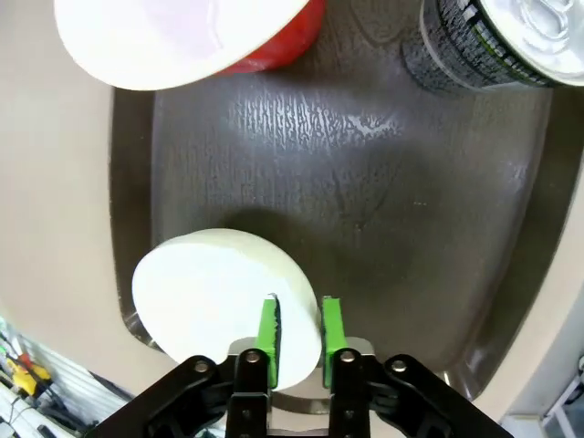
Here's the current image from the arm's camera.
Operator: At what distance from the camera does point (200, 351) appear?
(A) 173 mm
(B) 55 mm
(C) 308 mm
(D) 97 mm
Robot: (A) 173 mm
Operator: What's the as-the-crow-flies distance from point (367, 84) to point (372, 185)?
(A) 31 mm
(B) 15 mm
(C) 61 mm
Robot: (C) 61 mm
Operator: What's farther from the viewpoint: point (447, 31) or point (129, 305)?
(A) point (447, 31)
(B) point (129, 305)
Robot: (B) point (129, 305)
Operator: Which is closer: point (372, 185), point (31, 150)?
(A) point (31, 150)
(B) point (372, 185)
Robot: (B) point (372, 185)
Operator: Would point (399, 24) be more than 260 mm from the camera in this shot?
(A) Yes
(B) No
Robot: (B) No
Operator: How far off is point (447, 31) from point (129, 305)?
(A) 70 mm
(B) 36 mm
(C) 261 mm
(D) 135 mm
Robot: (C) 261 mm
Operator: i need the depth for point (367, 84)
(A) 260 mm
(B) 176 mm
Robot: (B) 176 mm
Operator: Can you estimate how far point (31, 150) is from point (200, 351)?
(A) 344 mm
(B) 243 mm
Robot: (B) 243 mm
